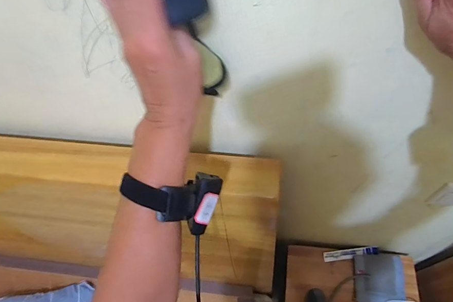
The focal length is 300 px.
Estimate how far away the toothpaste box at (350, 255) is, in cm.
96.3
